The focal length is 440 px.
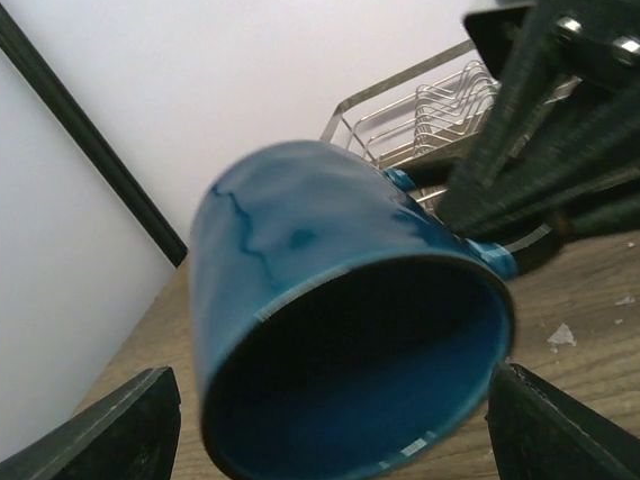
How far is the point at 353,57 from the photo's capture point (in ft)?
1.99

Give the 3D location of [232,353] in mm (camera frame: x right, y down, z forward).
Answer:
(-19, 24, 94)

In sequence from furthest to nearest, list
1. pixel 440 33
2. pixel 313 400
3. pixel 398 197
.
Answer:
pixel 440 33 → pixel 313 400 → pixel 398 197

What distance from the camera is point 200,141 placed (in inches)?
27.99

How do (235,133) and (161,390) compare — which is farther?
(235,133)

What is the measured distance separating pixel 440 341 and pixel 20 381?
557 mm

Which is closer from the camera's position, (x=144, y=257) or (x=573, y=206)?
(x=573, y=206)

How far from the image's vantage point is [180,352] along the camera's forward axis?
0.48 metres

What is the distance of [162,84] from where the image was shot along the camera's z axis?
67.0 centimetres

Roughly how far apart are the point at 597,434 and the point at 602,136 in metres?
0.07

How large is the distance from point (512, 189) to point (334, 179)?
4.9cm

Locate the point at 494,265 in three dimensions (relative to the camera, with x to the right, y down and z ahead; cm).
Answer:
(4.7, 0.7, 11.7)

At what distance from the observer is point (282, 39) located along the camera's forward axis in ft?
2.00

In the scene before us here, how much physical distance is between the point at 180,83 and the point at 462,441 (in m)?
0.62

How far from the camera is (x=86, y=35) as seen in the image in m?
0.65

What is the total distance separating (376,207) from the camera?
111 millimetres

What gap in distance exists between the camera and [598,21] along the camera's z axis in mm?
111

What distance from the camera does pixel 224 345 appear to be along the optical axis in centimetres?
9.5

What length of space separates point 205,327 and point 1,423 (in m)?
0.53

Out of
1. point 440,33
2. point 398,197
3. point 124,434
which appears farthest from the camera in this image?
point 440,33

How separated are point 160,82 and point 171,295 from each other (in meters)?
0.32

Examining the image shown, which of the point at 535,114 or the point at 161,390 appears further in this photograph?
the point at 535,114

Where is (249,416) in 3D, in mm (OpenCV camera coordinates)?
(-22, 54, 135)
